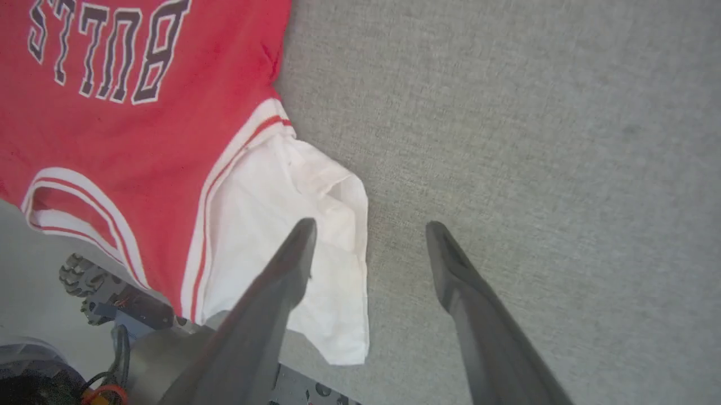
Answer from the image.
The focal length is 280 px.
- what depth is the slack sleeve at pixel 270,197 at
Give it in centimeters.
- about 15.4 cm
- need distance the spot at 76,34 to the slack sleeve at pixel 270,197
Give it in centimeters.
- about 18.2 cm
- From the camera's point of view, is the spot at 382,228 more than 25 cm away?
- no
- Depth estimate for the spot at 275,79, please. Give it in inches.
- about 6.0 in
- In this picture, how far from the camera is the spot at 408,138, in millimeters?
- about 137 mm
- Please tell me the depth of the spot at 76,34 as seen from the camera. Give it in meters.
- about 0.175 m
